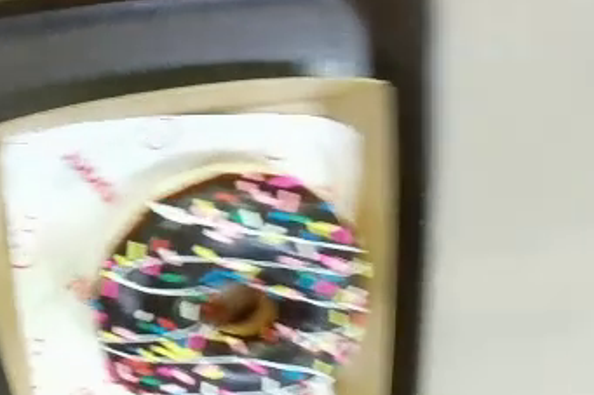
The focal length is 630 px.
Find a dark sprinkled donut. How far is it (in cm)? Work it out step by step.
Position in the image: (232, 296)
Edges: (98, 292), (366, 301)
Apparent span = sqrt((366 - 98)**2 + (301 - 292)**2) = 268 px
Real span ~ 9.1 cm
Depth = focal length * real span / apparent span = 630 * 9.1 / 268 = 21.4 cm
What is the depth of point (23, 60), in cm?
19.6
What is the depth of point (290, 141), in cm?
19.8
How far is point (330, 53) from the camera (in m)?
0.23
